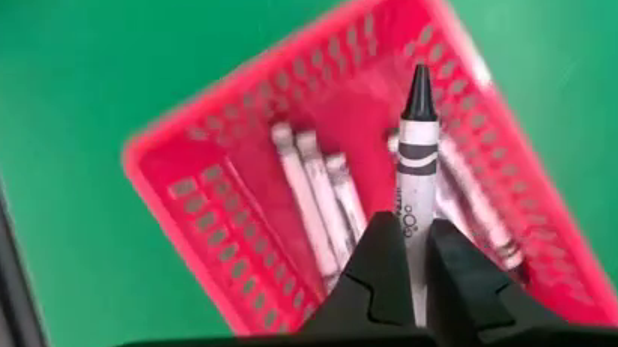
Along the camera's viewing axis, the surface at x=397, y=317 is 6.4 cm out.
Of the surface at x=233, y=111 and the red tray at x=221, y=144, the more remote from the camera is the red tray at x=221, y=144.
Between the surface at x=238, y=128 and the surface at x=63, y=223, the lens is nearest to the surface at x=238, y=128.
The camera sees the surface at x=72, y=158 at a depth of 22.6 cm.
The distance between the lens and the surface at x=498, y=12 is 19.9 cm.
